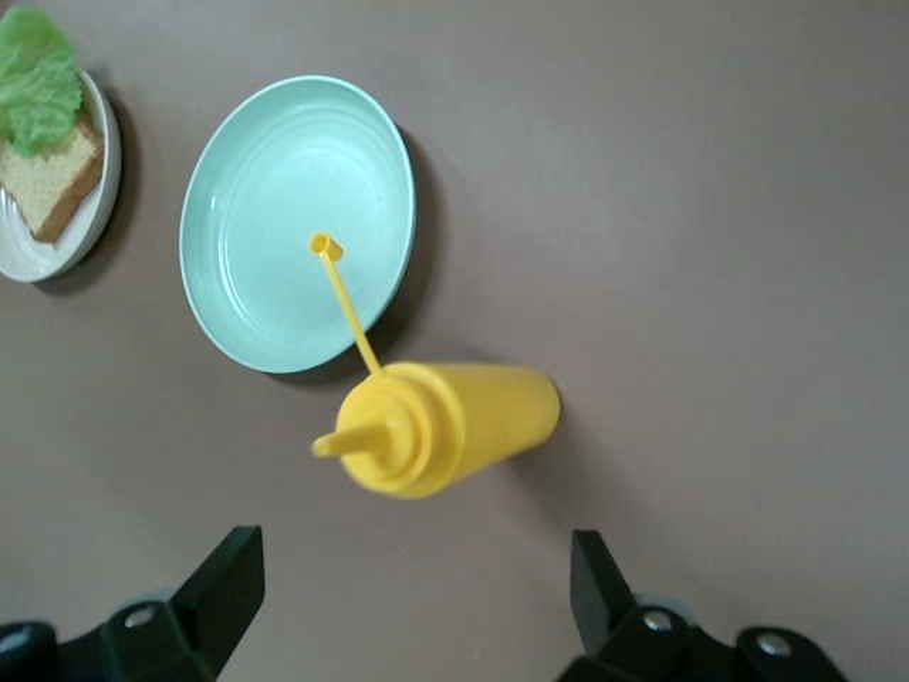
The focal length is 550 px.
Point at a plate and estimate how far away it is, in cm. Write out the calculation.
Location: (307, 159)
Opposite edges: (268, 372), (327, 76)
Size in pixels = √((327 − 268)² + (372 − 76)²) = 302 px
True size ≈ 19.6 cm
Depth = focal length × true size / size in pixels = 550 × 19.6 / 302 = 35.7 cm
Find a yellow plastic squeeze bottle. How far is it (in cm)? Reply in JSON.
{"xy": [421, 425], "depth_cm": 18.9}
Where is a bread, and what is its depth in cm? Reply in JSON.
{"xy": [49, 183], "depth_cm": 48.2}
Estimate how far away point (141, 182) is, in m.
0.467
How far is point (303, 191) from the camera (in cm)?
38.6
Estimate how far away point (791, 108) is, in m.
0.267
